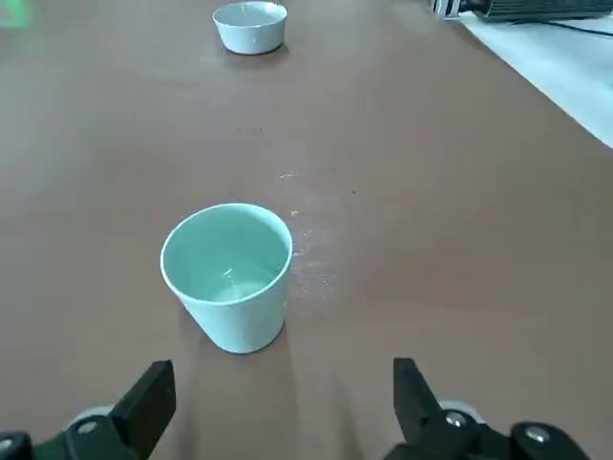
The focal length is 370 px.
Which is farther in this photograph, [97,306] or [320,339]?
[97,306]

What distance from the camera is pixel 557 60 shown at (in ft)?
1.929

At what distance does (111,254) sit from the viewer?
0.323 meters

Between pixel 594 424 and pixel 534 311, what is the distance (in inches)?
3.09

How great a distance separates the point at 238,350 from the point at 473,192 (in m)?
0.272

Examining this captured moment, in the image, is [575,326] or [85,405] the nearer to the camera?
[85,405]

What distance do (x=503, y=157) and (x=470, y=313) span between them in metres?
0.218

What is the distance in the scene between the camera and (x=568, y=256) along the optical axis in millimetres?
315

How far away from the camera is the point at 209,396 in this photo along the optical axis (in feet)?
0.792

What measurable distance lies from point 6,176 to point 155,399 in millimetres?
403

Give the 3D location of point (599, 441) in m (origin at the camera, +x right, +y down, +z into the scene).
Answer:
(0.174, 0.126, 0.220)

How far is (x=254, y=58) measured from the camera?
0.592 m

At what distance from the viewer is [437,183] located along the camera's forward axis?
15.01 inches

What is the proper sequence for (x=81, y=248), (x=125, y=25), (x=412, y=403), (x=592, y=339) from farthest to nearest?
(x=125, y=25) → (x=81, y=248) → (x=592, y=339) → (x=412, y=403)

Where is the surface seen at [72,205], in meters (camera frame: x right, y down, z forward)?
(-0.231, -0.025, 0.366)

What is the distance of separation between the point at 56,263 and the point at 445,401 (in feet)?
1.063

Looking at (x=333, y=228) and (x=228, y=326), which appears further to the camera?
(x=333, y=228)

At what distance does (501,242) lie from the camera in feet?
1.072

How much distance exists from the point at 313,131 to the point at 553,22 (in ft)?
1.944

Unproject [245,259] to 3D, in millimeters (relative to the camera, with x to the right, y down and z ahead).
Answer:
(-45, 22, 278)

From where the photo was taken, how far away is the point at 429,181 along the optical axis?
384 mm

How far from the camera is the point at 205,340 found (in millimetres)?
268

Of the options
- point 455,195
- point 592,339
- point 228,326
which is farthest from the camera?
point 455,195
